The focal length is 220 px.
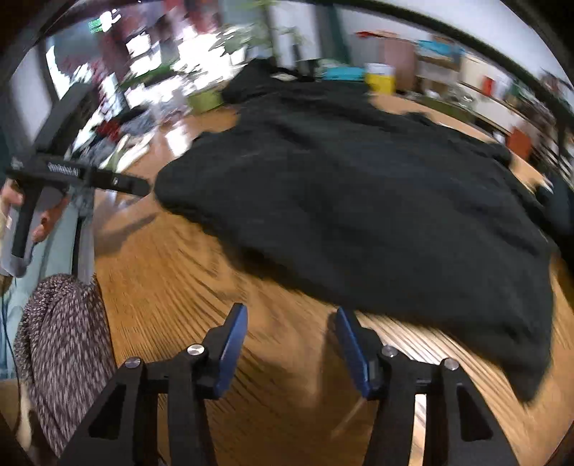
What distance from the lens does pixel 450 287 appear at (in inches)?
4.14

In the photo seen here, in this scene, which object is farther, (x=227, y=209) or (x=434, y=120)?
(x=434, y=120)

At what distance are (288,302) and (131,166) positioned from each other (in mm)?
406

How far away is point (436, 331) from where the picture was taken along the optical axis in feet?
0.34

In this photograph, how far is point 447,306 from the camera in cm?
10.2

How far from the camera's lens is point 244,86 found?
358 mm

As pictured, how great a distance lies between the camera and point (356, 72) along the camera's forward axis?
176.2cm

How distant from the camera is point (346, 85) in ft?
1.05

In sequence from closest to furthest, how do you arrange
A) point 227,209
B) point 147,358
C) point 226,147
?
1. point 147,358
2. point 227,209
3. point 226,147

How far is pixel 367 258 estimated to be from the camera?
0.13 meters

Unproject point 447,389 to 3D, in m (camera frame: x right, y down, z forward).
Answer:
(0.054, 0.046, 0.049)

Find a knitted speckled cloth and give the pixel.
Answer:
(61, 344)

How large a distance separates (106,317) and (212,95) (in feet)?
1.69

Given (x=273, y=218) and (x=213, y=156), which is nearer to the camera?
(x=273, y=218)

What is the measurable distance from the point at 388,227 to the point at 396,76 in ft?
8.42

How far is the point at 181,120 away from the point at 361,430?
632 mm

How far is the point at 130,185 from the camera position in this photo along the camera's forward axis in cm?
15.0

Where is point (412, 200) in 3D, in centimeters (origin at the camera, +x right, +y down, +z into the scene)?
(9.2, -3.7, 14.2)
